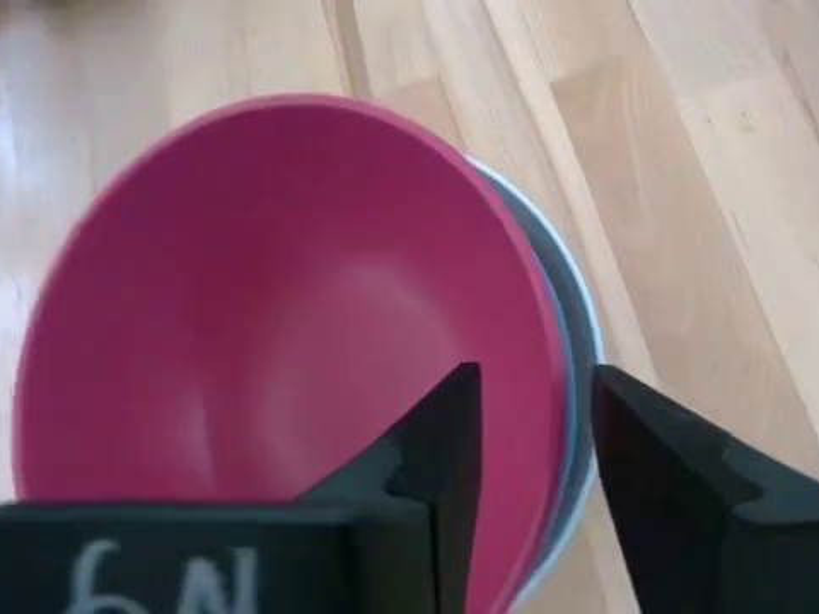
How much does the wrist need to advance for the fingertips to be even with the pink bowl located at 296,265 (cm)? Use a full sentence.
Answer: The axial distance from the jaws to the pink bowl located at 296,265 is 8.6 cm.
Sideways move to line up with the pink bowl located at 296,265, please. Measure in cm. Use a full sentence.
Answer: The left/right displacement of the pink bowl located at 296,265 relative to the tool tip is 7.1 cm to the left.
